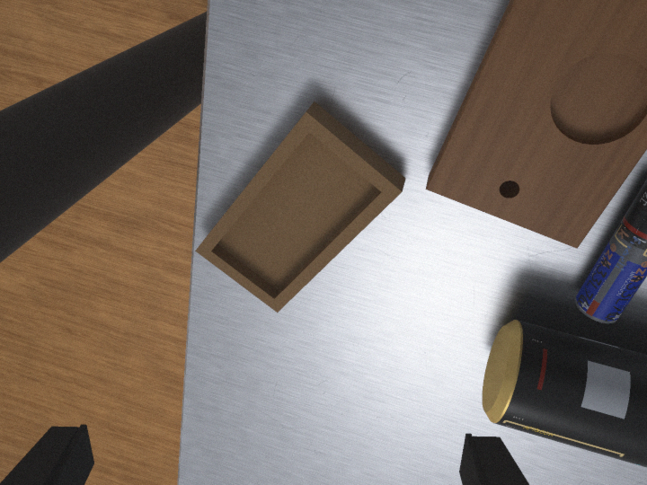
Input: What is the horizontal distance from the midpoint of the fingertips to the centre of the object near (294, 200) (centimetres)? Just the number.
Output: 5.4
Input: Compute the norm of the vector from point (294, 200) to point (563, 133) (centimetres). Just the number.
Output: 12.9
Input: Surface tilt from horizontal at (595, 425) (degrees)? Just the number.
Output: 13
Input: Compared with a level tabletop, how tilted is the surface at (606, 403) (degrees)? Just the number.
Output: 38
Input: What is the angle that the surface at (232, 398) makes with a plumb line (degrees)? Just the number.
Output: 90
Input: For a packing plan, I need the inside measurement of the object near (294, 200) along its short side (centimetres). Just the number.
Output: 4.4
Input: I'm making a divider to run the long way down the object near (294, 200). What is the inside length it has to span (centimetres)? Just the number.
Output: 9.2
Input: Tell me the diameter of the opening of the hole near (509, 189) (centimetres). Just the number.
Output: 0.9
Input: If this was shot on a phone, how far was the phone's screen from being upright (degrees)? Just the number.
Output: 55
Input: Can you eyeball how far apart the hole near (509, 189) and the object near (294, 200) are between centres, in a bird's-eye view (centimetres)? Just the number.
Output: 10.7
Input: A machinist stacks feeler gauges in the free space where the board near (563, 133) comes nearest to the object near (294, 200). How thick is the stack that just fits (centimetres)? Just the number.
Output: 1.1
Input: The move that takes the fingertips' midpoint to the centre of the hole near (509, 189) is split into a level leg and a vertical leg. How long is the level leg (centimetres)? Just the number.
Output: 5.9
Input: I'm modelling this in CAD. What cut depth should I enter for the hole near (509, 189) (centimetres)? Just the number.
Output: 1.0
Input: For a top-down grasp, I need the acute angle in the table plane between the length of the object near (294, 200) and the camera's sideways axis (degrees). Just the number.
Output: 53
